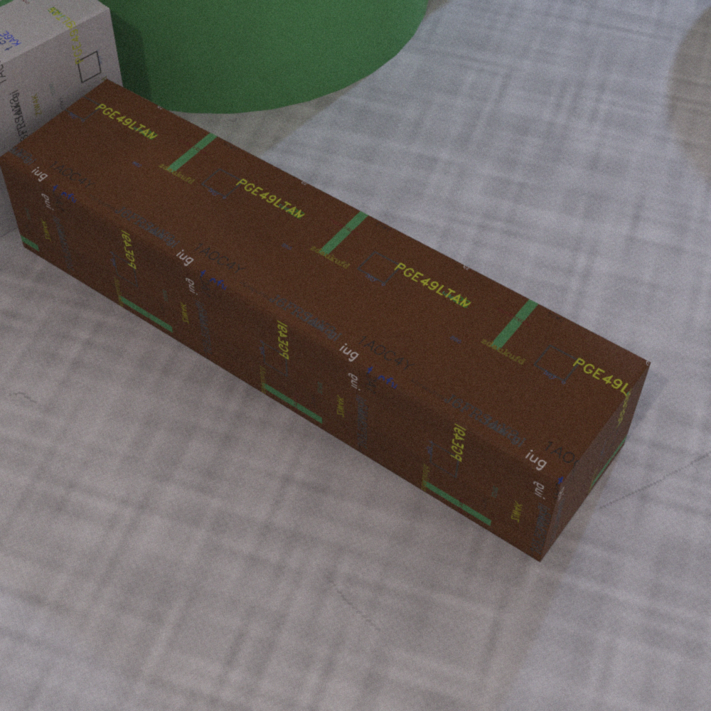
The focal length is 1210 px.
Of the two, the box at <330, 312> and point <163, 112>, the farther is point <163, 112>.
By my estimate, point <542, 497> is 302 mm from the camera.
A straight line from the box at <330, 312> to point <639, 413> would be 100 mm long.
Going straight from point <542, 497> to point <242, 379> covers 103 mm.
As for point <145, 91> and point <639, 413>, the farther away is point <145, 91>.
The scene depth at point <105, 117> is 375 mm.
Seen from the camera, point <242, 379> lies at a depth of 360 mm.
Point <234, 67> has a depth from the camera of 422 mm.
